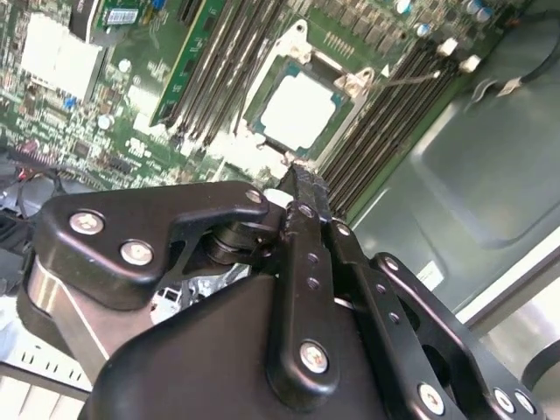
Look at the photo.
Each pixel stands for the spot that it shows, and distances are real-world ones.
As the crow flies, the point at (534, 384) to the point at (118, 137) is 38 cm.
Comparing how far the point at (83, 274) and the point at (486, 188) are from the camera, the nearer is the point at (83, 274).
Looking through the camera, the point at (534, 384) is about 28 cm away.
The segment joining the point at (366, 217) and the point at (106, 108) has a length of 22 cm.
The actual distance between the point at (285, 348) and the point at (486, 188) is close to 17 cm.
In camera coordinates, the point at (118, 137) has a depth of 27 cm.
